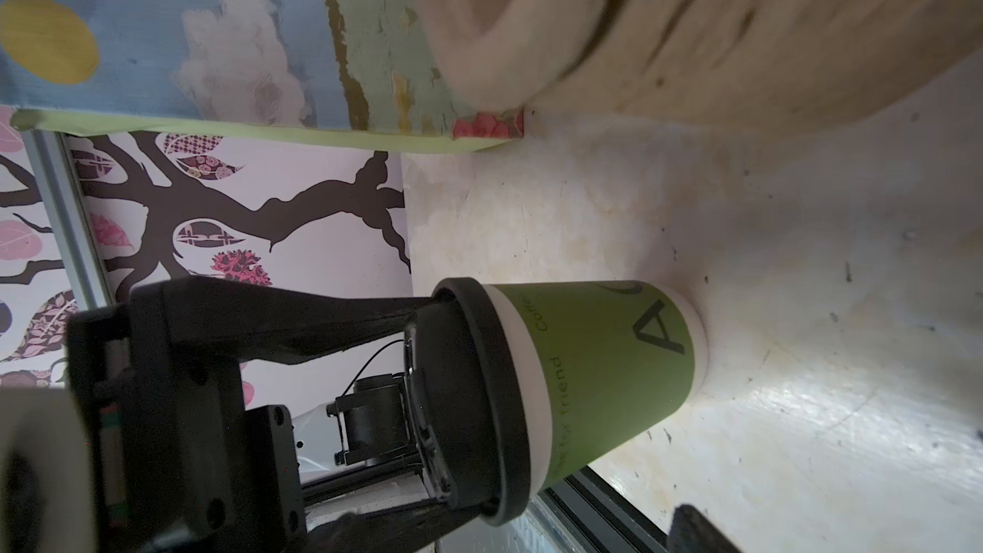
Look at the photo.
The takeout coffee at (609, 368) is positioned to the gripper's right.
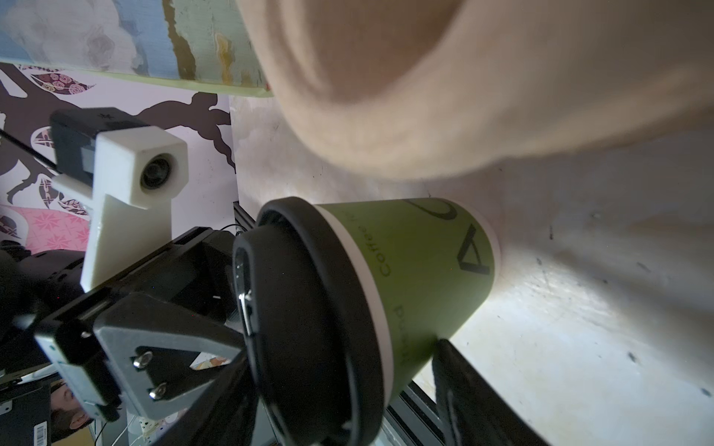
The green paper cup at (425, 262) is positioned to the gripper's right.
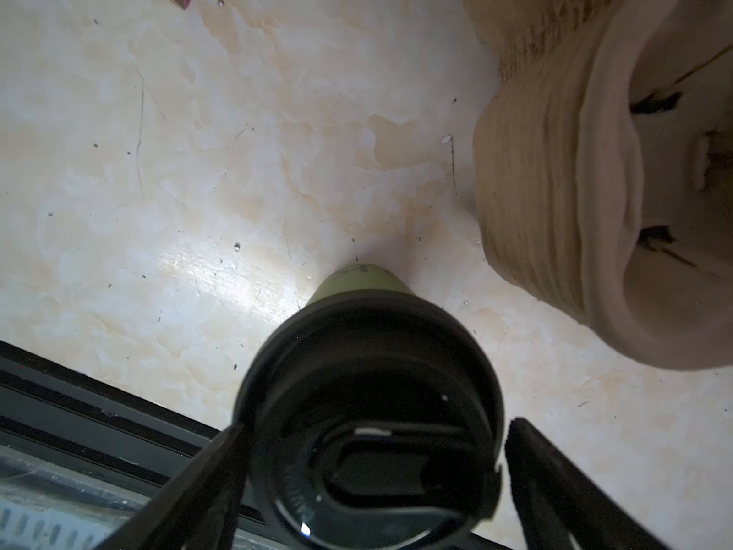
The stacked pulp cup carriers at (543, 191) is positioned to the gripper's right.
